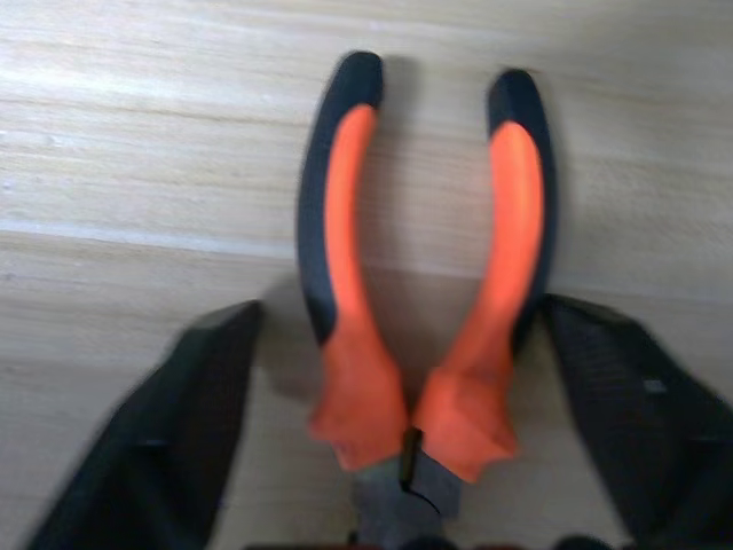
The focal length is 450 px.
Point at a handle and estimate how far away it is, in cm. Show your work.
Location: (360, 415)
Endpoints: (333, 75), (362, 466)
Size in pixels = sqrt((362 - 333)^2 + (466 - 75)^2) = 392 px
Actual size: about 8.6 cm
Distance = focal length * actual size / size in pixels = 450 * 8.6 / 392 = 9.9 cm
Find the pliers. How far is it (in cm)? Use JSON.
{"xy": [456, 432], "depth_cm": 9.1}
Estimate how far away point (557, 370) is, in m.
0.110
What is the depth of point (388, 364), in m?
0.095
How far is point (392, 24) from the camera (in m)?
0.118
